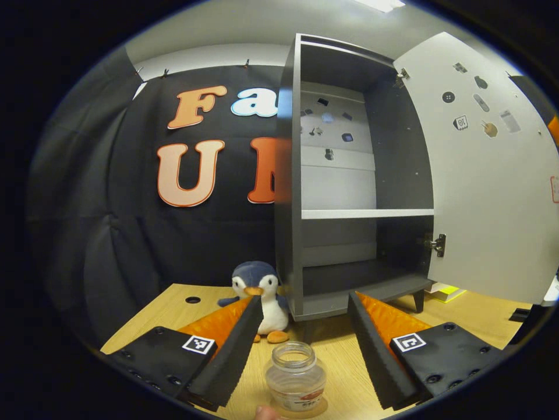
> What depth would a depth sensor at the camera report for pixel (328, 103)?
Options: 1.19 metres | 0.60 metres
0.60 metres
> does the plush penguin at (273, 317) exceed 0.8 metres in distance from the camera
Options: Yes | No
No
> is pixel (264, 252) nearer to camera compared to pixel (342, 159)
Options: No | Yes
No
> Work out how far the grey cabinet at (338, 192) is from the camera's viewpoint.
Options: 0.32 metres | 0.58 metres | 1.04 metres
0.58 metres
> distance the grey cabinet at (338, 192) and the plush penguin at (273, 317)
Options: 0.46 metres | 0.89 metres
0.46 metres
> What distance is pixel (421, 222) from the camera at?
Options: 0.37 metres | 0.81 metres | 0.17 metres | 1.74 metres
0.37 metres
